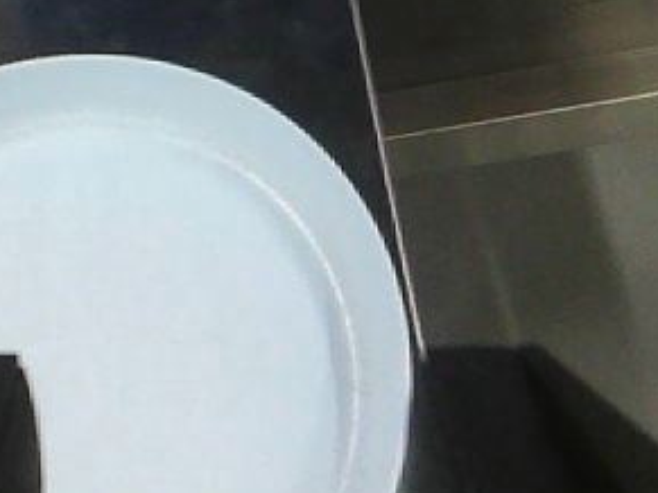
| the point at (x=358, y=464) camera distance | 26.4 cm |
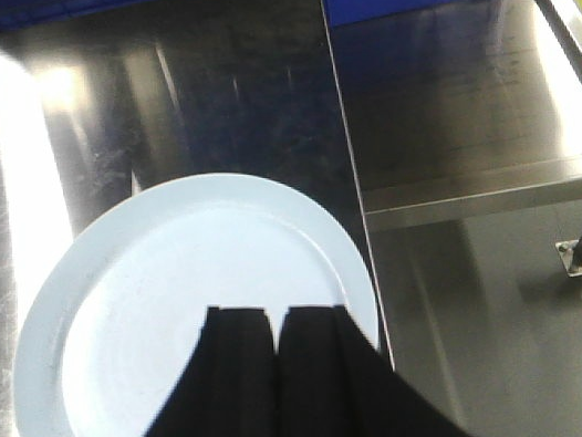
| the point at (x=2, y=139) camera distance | 40.5 cm |
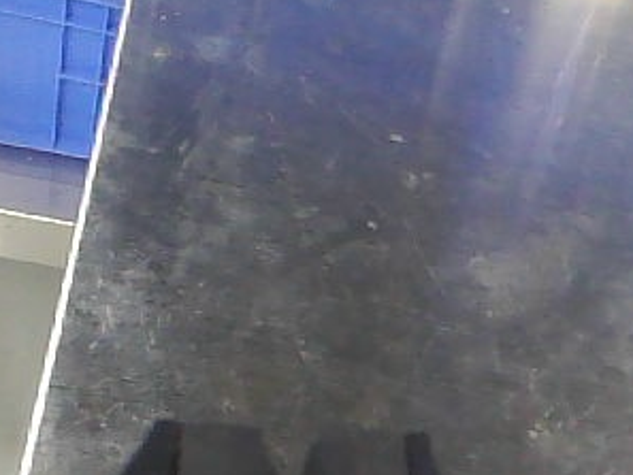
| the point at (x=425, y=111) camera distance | 34.3 cm |
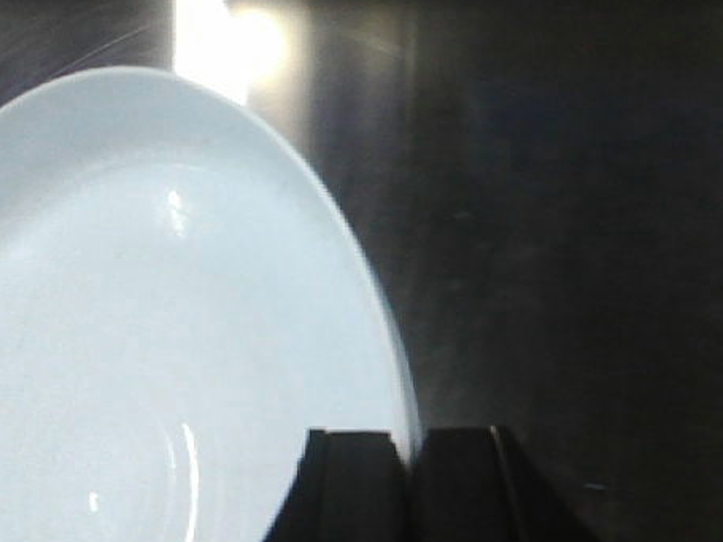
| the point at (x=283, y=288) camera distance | 15.9 cm |
